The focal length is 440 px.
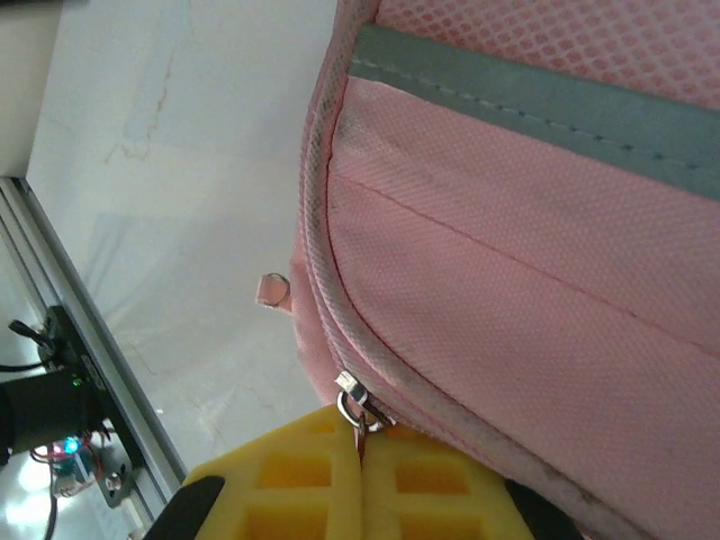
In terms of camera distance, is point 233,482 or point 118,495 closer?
point 233,482

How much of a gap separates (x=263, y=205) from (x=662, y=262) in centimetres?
21.5

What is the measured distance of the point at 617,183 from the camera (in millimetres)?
72

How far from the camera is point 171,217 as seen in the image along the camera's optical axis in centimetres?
31.4

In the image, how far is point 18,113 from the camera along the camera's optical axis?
1.609 feet

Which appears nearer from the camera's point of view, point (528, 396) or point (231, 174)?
point (528, 396)

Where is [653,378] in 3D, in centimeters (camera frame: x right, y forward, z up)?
(4.8, 7.1, -1.8)

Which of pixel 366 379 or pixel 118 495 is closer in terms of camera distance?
pixel 366 379

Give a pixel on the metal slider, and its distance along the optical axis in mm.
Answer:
[352, 395], 83 mm

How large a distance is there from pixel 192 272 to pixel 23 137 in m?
0.376

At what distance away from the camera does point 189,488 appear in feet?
0.199

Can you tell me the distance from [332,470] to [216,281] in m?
0.237

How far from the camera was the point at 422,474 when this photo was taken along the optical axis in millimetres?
70

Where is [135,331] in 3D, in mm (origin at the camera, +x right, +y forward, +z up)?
(-180, 355, -50)

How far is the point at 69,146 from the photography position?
41.4 centimetres

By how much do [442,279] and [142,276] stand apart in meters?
0.318

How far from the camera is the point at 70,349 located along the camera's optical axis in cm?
41.3

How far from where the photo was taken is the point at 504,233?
0.079m
